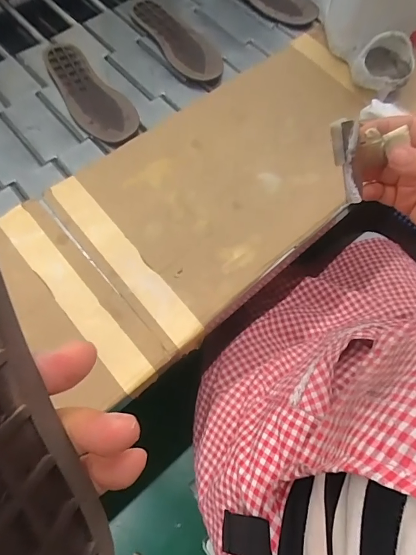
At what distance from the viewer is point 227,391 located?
0.462 m

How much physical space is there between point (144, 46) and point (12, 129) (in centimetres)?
24.4

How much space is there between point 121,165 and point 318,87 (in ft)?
0.918

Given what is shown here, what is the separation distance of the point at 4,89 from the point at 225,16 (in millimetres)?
366

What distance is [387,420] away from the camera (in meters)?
0.205

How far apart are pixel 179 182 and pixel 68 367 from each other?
0.354 meters

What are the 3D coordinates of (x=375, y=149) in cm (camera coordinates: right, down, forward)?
(12.6, -9.6, 28.8)

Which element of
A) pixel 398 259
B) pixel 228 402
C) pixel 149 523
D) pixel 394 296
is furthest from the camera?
pixel 149 523

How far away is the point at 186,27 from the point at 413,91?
0.357 meters

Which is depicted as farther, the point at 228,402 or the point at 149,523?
the point at 149,523

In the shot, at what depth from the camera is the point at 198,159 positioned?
472 mm

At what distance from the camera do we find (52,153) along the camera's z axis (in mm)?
532

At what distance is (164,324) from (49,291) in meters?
0.126

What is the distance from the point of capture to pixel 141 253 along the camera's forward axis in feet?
1.384

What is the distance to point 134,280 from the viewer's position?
1.338 feet

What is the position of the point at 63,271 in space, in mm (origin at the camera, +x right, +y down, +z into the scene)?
(-154, -6, 409)

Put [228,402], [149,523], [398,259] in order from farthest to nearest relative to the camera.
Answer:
[149,523]
[398,259]
[228,402]

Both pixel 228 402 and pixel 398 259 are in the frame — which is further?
pixel 398 259

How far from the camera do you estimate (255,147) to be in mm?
480

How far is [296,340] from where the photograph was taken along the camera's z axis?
523 mm

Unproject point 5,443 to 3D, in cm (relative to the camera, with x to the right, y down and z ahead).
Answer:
(-6.3, 5.2, 12.0)

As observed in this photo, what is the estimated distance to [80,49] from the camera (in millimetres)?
593

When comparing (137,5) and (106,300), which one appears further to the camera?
(137,5)
